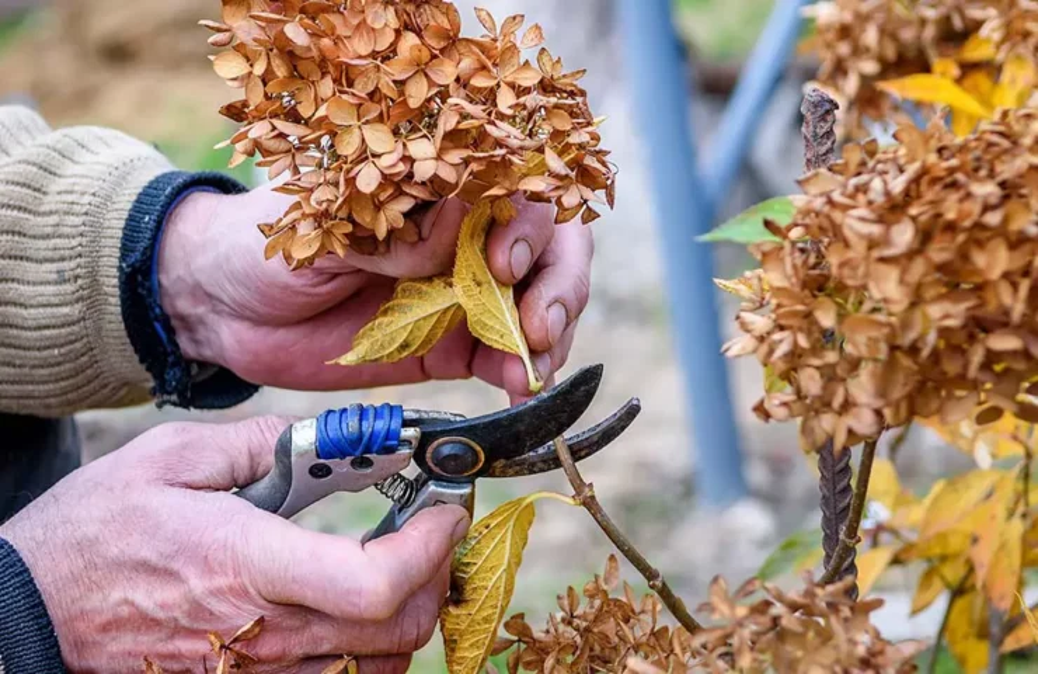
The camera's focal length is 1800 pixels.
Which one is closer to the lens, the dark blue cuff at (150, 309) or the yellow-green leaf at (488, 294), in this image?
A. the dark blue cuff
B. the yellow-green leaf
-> B.
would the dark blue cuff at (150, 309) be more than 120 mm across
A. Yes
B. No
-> B.
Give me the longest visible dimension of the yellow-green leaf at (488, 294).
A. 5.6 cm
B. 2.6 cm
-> A.
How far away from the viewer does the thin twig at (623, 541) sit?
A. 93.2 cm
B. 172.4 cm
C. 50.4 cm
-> C.
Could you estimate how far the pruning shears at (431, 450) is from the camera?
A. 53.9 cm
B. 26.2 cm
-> A.
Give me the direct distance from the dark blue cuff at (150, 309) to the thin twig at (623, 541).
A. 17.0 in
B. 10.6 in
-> B.
